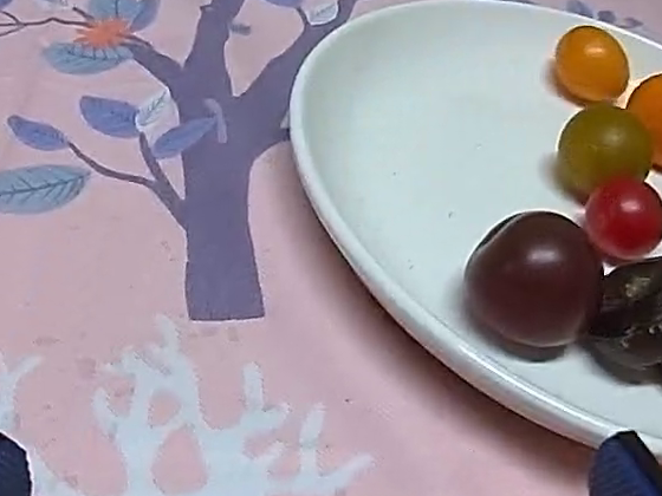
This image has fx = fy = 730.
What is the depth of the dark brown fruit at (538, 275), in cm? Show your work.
Actual span ≈ 3.9 cm
Endpoints: (495, 336), (576, 223)
Apparent span = sqrt((576 - 495)^2 + (336 - 223)^2) = 139 px
Distance = focal length * actual span / apparent span = 730 * 3.9 / 139 = 20.5 cm
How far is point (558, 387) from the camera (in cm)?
20.4
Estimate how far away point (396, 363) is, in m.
0.210
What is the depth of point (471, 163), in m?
0.281
